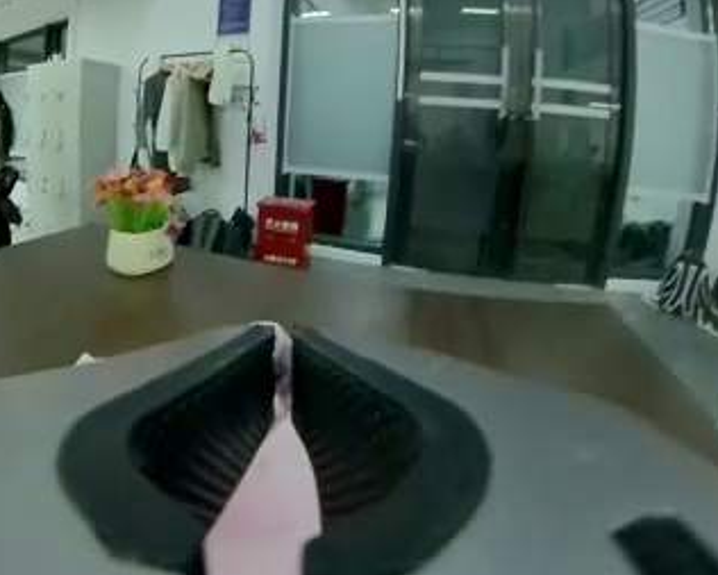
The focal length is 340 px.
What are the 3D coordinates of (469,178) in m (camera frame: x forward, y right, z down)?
(2.367, 0.802, -0.727)

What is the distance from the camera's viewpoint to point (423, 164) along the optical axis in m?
2.375

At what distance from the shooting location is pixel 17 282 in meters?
0.417

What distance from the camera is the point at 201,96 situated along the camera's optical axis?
1827 mm

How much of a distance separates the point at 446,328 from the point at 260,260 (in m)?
1.864

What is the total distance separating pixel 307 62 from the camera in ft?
7.215

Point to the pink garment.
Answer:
(260,503)

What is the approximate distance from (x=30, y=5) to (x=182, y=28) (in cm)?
269.9

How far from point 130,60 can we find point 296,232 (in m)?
2.185

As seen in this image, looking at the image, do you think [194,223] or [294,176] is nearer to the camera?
[194,223]

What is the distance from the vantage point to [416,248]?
2658 mm

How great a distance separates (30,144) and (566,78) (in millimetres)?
4588

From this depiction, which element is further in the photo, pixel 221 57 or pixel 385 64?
pixel 385 64

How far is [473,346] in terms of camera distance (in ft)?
1.654

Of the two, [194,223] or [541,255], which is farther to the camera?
[541,255]

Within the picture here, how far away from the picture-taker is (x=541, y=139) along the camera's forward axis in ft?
7.124

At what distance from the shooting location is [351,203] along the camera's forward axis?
266.3cm

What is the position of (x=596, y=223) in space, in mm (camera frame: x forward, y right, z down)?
(2367, 1745, -343)
